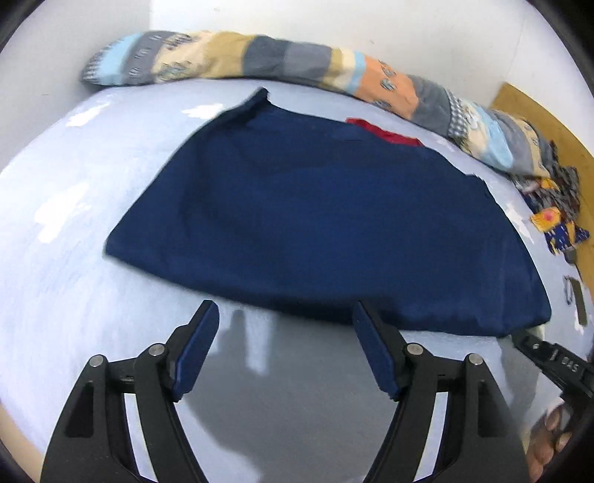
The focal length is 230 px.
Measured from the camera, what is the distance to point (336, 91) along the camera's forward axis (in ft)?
1.626

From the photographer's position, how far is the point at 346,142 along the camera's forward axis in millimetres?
278

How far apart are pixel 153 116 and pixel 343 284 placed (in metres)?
0.414

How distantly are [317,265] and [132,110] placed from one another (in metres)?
0.486

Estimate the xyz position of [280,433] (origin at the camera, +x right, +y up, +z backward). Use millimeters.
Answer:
(-3, -115, -102)

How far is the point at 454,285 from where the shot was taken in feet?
0.536

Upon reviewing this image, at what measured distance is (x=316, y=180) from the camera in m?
0.219

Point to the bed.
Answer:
(74, 260)

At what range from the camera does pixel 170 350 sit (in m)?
0.068

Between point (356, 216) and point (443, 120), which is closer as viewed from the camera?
point (356, 216)

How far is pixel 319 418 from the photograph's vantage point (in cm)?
11.0

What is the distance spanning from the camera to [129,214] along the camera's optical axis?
154 mm

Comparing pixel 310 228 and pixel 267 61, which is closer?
pixel 310 228

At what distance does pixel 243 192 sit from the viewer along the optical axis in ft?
0.662

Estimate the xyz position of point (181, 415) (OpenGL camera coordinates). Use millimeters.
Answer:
(-64, -105, -99)

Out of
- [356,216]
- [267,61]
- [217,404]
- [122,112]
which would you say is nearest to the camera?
[217,404]

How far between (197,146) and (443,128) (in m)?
0.624

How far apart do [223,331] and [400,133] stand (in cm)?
49.6

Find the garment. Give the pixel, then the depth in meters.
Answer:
(316, 223), 0.191 meters
